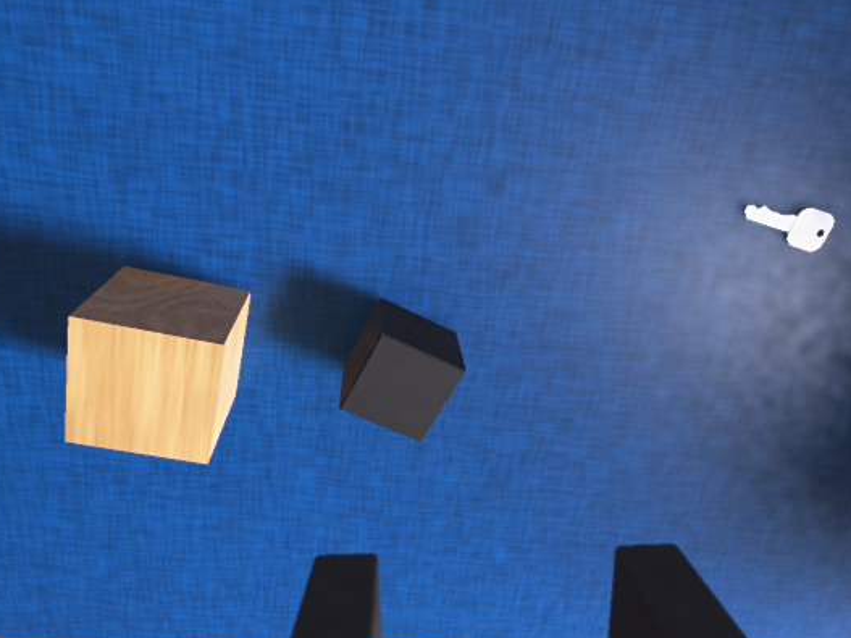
- the cube at column 154, row 364 left-right offset from the gripper axis: 11 cm to the left
- hand lateral shift for the key: 17 cm to the right
- forward reach from the gripper tips to the key: 21 cm
- tool tip to the block at column 401, row 370 along axis: 18 cm
